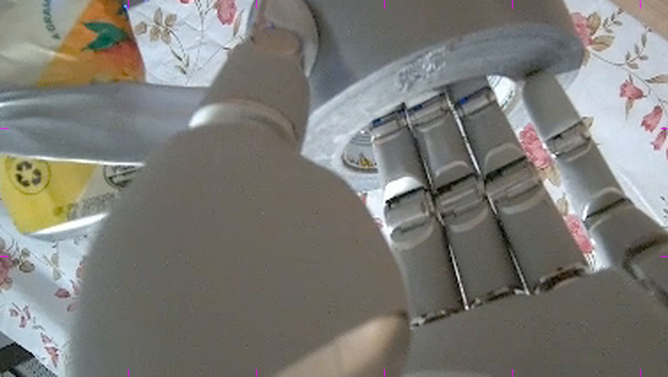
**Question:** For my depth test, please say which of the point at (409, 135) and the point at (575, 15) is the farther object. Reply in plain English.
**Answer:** The point at (575, 15) is further away.

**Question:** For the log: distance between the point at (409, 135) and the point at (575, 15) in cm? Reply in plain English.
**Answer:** The distance is about 41 cm.

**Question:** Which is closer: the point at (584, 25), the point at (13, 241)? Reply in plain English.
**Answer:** The point at (584, 25) is nearer the lens.

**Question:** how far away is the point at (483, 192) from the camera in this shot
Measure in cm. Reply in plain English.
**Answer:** 11 cm, roughly.

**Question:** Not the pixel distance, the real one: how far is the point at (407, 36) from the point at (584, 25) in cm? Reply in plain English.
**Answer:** The distance is about 42 cm.

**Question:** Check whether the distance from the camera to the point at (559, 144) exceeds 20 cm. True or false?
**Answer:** false

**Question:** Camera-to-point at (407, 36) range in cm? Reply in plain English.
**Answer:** I'd estimate 10 cm.

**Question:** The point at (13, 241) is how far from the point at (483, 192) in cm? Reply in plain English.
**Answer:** About 75 cm apart.

